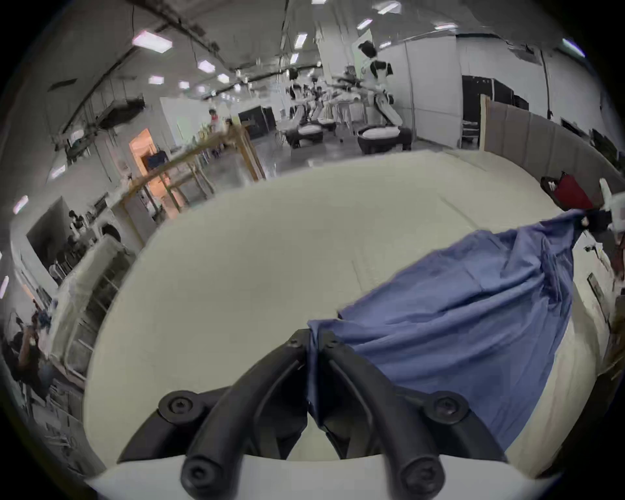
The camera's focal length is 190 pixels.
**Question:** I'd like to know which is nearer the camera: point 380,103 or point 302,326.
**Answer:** point 302,326

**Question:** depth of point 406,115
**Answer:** 96.0 in

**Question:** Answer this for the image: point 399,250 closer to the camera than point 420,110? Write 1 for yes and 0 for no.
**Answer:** 1

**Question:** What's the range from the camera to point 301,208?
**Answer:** 20.5 in

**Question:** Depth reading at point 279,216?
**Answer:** 20.3 in

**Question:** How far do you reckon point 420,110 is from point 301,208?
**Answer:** 126.6 in

